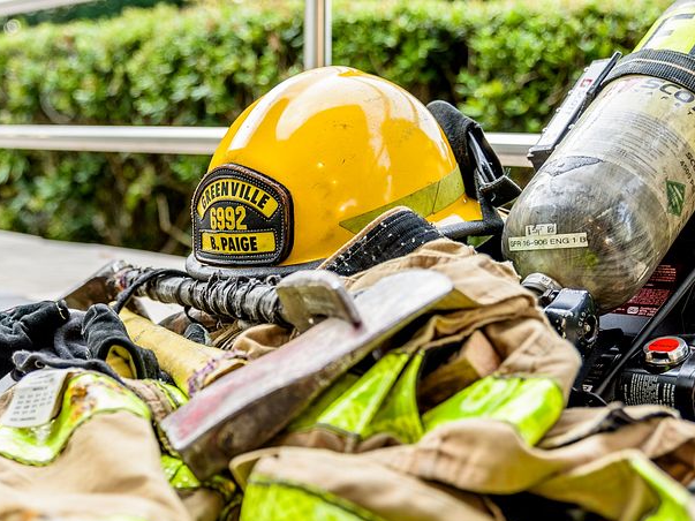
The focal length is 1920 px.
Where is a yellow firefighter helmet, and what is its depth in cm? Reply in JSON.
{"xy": [320, 173], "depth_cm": 180.8}
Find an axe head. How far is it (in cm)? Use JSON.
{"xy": [295, 374], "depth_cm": 141.6}
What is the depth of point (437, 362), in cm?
147.4
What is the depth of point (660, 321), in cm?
176.6
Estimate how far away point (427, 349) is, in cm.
145.0
